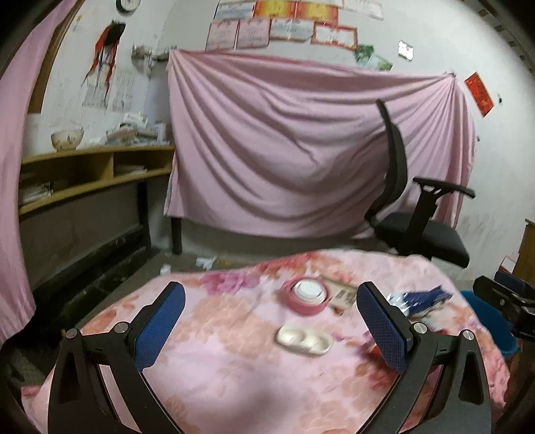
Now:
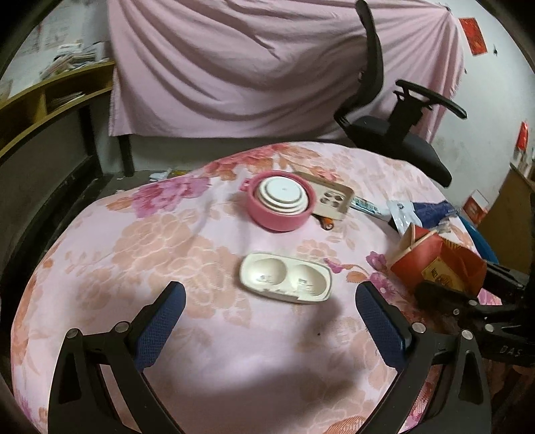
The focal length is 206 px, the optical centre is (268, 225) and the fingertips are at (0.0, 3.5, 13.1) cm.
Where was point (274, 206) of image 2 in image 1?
[303, 298]
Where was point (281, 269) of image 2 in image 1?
[302, 335]
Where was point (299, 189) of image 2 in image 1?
[320, 288]
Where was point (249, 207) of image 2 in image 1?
[287, 299]
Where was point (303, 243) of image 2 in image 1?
[319, 322]
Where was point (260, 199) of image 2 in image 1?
[295, 294]
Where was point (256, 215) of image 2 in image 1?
[291, 304]
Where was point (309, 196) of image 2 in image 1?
[327, 293]
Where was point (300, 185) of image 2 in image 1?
[322, 286]
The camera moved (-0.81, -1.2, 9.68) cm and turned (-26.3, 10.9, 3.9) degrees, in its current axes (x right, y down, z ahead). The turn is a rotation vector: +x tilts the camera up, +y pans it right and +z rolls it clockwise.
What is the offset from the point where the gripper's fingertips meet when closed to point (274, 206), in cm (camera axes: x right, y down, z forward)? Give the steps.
Match in image 1: (303, 298)
Lens distortion: too large to triangulate
Estimated depth ≈ 15.7 cm
Right of the camera = (x - centre x) * depth / focal length = (274 - 268) * 15.7 / 206 = 0.5 cm
Down from the camera = (y - centre y) * depth / focal length = (206 - 225) * 15.7 / 206 = -1.4 cm
Offset = (right, down, depth) - fingertips = (0.5, -1.4, 15.7) - (0.0, 3.5, 13.1) = (0.5, -4.9, 2.6) cm
Is that point where the fingertips would close? no
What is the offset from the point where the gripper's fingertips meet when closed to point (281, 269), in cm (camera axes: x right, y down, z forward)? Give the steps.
Match in image 1: (302, 335)
Lens distortion: too large to triangulate
Estimated depth ≈ 13.2 cm
Right of the camera = (x - centre x) * depth / focal length = (281 - 268) * 13.2 / 206 = 0.8 cm
Down from the camera = (y - centre y) * depth / focal length = (269 - 225) * 13.2 / 206 = 2.8 cm
Offset = (right, down, depth) - fingertips = (0.8, 2.8, 13.2) - (0.0, 3.5, 13.1) = (0.8, -0.7, 0.1) cm
Is that point where the fingertips would close? yes
